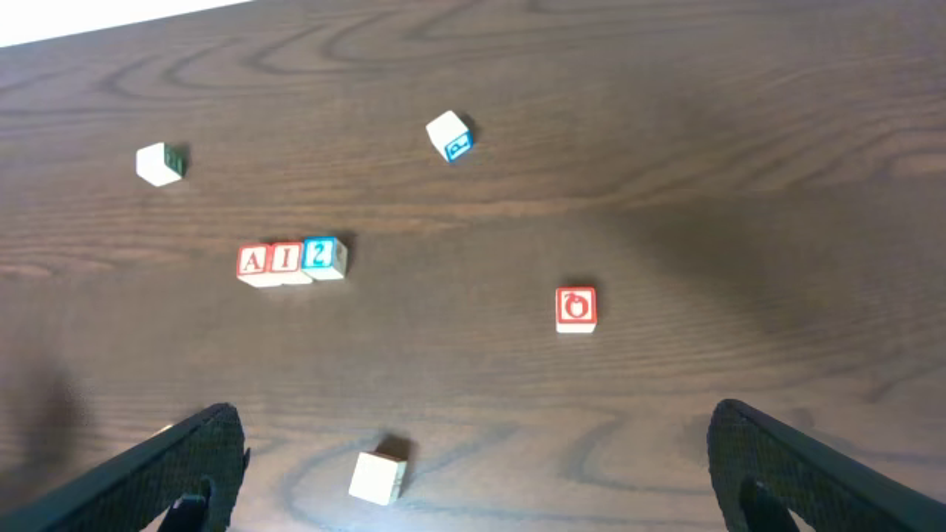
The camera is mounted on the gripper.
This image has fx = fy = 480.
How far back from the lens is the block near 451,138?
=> 45.0cm.
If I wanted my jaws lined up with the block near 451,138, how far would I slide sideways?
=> 1.9cm to the left.
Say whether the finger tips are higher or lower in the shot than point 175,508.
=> Higher.
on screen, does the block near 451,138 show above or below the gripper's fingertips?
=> Above.
